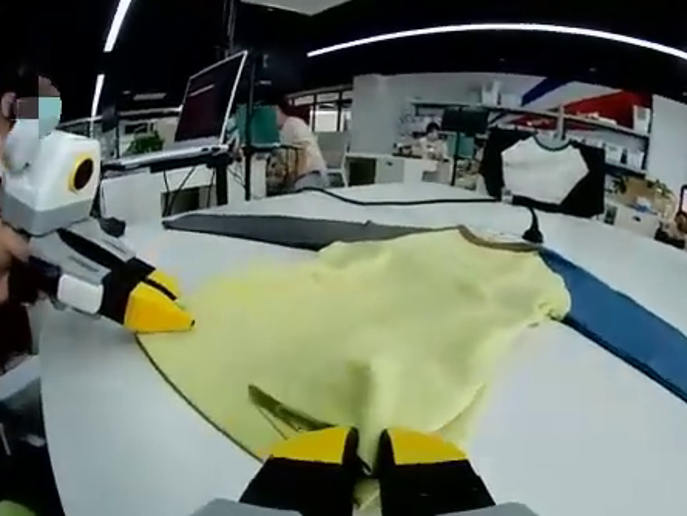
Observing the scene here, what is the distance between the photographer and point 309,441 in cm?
9.0

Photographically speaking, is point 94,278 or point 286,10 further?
point 286,10

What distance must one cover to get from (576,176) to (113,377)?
4.017ft

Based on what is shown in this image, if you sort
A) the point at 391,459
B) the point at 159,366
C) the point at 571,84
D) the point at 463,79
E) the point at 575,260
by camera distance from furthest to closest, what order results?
the point at 463,79
the point at 571,84
the point at 575,260
the point at 159,366
the point at 391,459

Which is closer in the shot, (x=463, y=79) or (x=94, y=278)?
(x=94, y=278)

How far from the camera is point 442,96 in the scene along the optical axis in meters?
5.283

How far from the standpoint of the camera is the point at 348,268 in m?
0.292

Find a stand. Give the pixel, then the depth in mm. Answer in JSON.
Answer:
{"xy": [542, 166], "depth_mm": 959}

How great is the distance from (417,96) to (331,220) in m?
6.159

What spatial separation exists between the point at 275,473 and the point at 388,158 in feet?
12.335

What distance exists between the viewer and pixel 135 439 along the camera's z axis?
4.42 inches

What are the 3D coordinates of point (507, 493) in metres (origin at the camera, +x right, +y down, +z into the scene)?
(0.065, 0.095, 0.094)

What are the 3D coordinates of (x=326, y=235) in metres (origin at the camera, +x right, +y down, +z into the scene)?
(-0.022, -0.029, 0.419)

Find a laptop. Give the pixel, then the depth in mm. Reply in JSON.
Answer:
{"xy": [218, 104], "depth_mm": 711}

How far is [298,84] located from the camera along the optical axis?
2048 millimetres

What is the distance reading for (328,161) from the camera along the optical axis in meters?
2.665

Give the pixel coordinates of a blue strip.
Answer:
[666, 366]

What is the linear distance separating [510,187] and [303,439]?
113.1 cm

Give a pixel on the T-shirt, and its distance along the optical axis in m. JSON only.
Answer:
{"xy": [372, 320], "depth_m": 0.216}

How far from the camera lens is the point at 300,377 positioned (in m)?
0.157

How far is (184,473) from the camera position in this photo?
0.102 m
